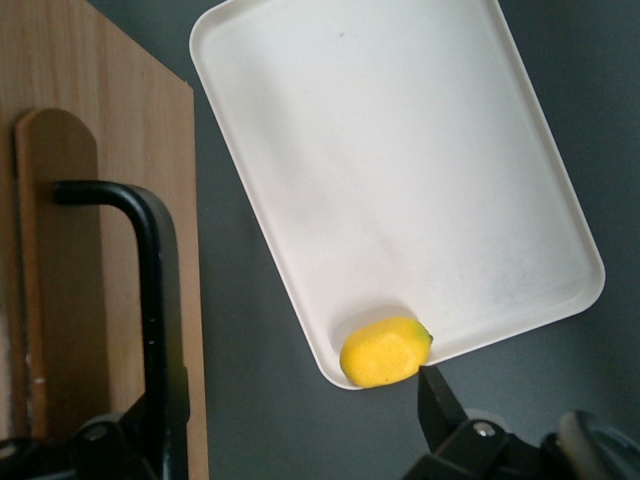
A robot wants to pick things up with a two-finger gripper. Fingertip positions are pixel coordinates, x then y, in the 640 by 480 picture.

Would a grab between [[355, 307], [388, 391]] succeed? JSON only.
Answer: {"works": true}

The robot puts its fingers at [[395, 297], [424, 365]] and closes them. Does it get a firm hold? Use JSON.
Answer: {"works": true}

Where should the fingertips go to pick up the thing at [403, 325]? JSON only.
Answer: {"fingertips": [[362, 307], [409, 381]]}

